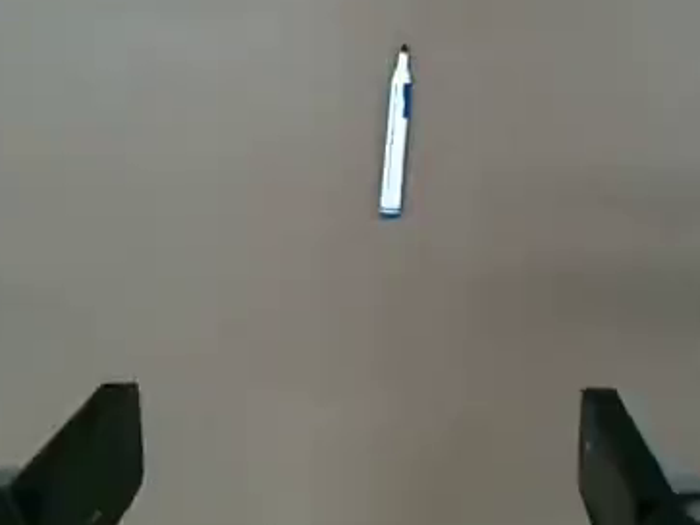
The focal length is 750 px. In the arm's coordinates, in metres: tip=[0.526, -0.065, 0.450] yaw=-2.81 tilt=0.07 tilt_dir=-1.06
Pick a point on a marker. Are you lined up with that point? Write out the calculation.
Marker: at (396, 132)
Going straight down, the gripper lands at: (410, 184)
Gap right in the image ≈ -0.011 m
Gap up in the image ≈ 0.042 m
Image right, in the arm's axes = (cos(yaw), sin(yaw)) = (cos(-2.81), sin(-2.81)) = (-0.946, -0.326)
Image up, in the arm's axes = (-sin(yaw), cos(yaw)) = (0.326, -0.946)
Move = gap right × image right + gap up × image up = -0.011 × (-0.946, -0.326) + 0.042 × (0.326, -0.946) = (0.024, -0.036) m
Goal = tip + move = (0.526, -0.065) + (0.024, -0.036) = (0.550, -0.101) m
Distance to move = √(0.024² + (-0.036)²) = 0.043 m
Lined up (within 0.02 m)? 0.043 ≥ 0.02, so no
